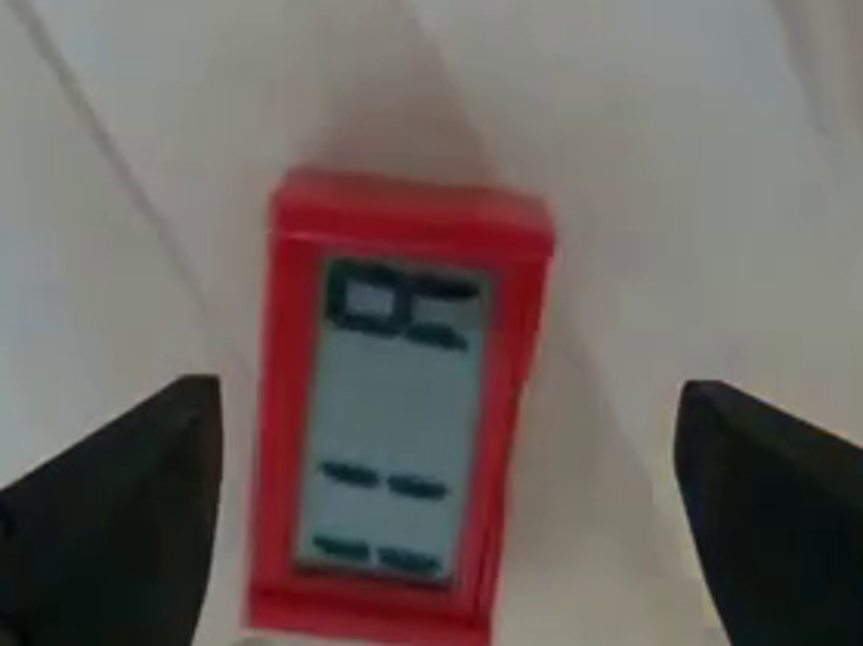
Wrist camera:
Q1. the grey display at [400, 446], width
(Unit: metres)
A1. About 0.021 metres.

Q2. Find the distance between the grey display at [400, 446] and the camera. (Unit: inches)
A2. Close to 5.2 inches.

